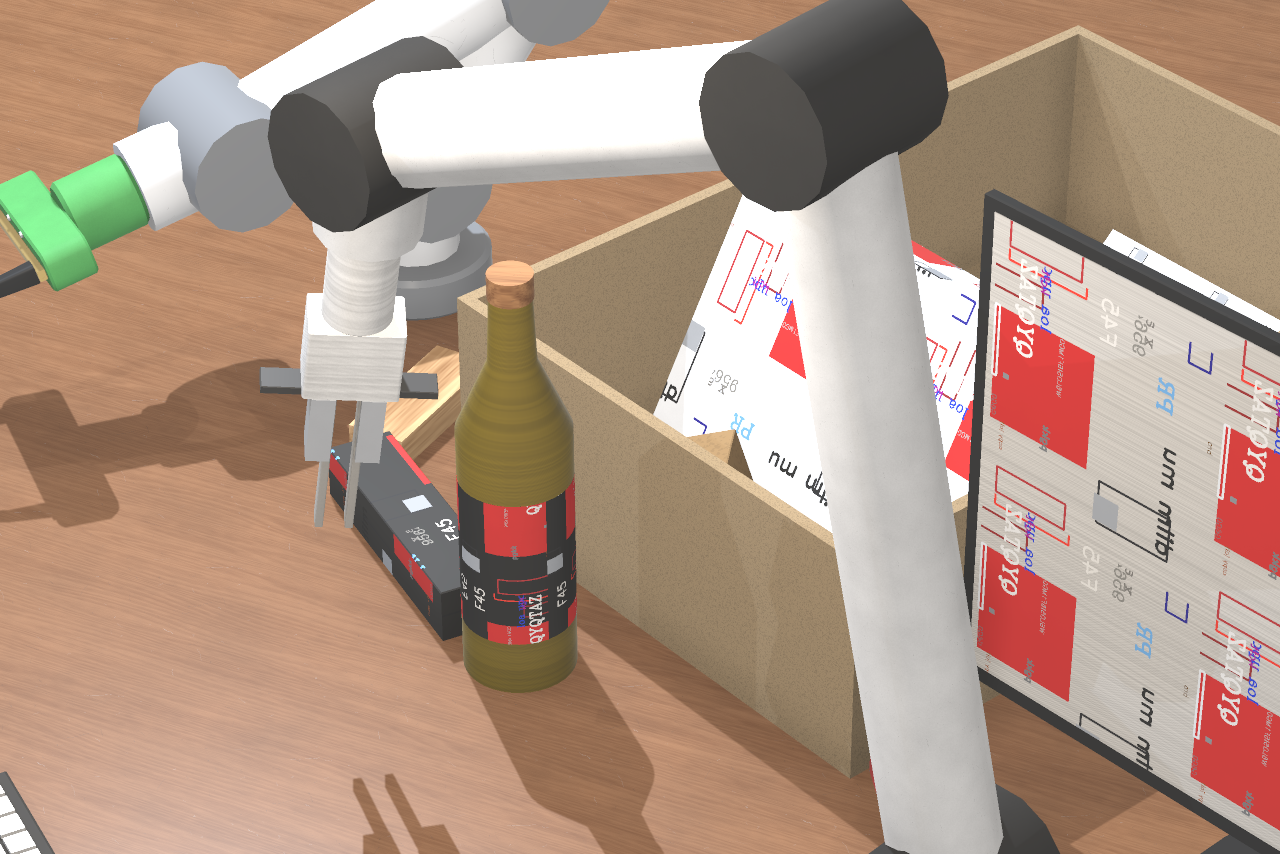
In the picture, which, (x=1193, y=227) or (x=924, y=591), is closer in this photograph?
(x=924, y=591)

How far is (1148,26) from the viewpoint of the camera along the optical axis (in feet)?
10.61

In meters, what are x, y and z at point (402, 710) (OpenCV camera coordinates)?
(-0.155, 0.185, 2.462)

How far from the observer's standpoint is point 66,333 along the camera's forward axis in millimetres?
2839

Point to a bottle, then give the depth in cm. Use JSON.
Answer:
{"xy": [516, 504], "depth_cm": 239.1}

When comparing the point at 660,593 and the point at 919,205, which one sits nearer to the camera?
the point at 660,593

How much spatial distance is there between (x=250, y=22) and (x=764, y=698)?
104.4 centimetres

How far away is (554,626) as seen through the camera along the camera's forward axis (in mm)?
2456

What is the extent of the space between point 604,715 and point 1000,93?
2.135ft

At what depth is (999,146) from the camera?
2.86 metres

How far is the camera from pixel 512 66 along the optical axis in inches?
81.54

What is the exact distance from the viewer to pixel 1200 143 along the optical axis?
2.81 metres

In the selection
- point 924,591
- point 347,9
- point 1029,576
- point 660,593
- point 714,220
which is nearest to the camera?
point 924,591

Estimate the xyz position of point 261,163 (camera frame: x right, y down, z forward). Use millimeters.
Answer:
(-268, -187, 2674)

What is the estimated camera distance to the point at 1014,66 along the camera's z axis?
2.83m

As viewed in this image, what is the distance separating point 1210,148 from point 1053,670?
637mm

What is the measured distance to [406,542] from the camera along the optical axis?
254.7cm

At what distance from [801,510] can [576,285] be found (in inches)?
8.82
